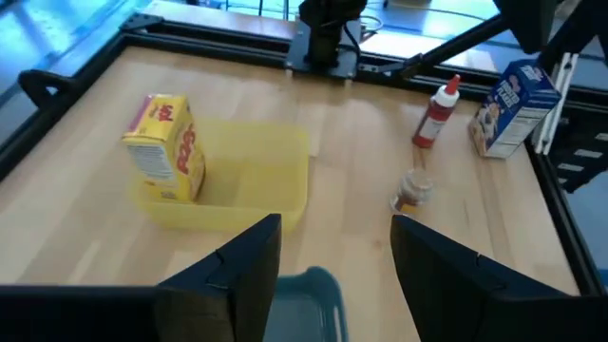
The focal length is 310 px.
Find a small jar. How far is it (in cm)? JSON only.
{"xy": [412, 195], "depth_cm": 36.1}
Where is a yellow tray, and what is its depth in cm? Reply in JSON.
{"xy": [256, 151], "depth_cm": 41.6}
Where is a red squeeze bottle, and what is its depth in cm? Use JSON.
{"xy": [442, 104], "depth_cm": 40.8}
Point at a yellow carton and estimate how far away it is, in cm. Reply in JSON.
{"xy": [161, 141], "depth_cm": 27.9}
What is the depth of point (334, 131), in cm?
47.9
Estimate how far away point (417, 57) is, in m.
0.513
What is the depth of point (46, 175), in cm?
38.9
